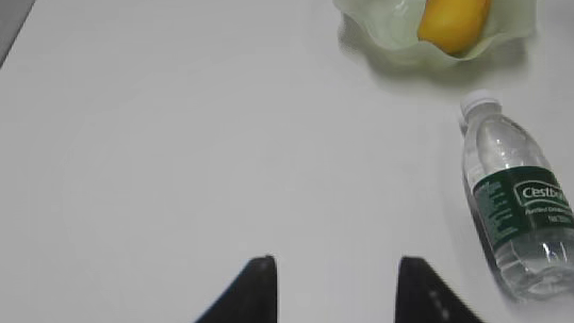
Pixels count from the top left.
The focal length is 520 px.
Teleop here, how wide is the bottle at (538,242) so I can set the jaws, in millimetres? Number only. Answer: 58
